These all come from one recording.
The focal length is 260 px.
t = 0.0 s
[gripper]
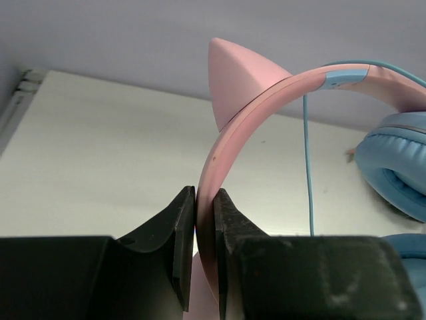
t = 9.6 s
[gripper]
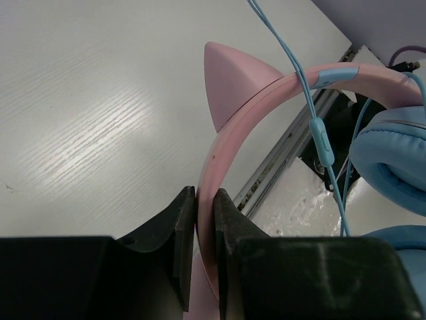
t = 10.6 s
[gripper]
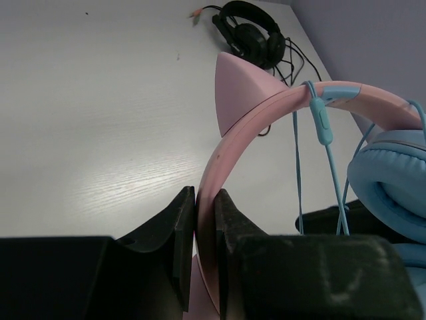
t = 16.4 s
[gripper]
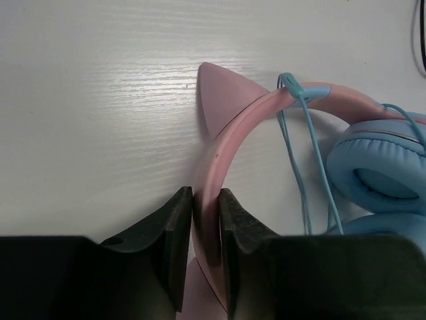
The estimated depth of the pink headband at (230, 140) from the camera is 142 millimeters.
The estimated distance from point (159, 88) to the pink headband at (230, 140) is 56 millimeters.
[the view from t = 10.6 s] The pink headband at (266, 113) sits 134 millimeters from the camera.
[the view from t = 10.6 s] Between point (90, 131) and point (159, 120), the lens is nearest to point (90, 131).
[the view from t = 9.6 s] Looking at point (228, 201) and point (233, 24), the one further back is point (233, 24).
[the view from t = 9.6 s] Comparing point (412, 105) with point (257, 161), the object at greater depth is point (257, 161).
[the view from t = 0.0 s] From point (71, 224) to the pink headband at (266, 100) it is 433 millimeters.
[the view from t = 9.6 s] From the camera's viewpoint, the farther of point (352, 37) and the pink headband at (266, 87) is point (352, 37).
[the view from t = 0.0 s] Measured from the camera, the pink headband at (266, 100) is 130 millimeters away.
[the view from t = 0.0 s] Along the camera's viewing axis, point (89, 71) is 588 millimeters out.
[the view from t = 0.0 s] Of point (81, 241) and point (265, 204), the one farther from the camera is point (265, 204).
